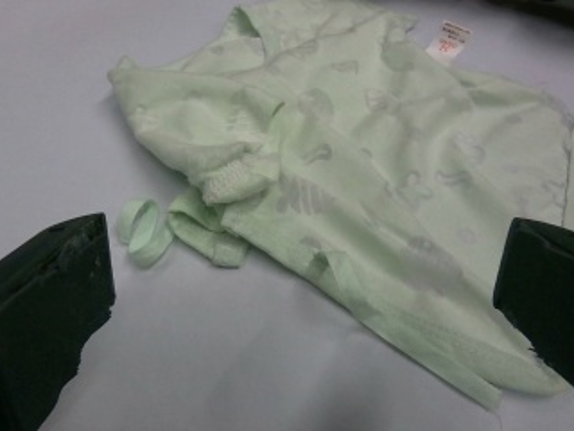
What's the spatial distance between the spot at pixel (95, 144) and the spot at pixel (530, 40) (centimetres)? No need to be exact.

32 cm

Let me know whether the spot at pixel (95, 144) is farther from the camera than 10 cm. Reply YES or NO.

YES

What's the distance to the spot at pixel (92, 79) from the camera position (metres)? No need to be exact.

0.23 m

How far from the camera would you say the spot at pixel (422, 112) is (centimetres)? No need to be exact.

21 cm

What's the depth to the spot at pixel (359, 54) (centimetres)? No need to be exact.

24 cm

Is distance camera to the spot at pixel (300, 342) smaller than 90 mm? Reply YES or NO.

NO

